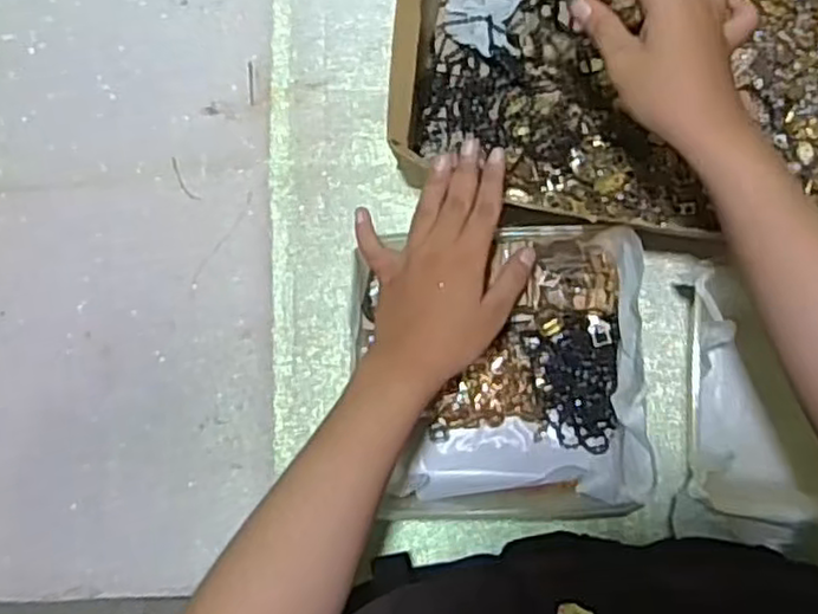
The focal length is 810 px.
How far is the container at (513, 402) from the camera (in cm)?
57.1
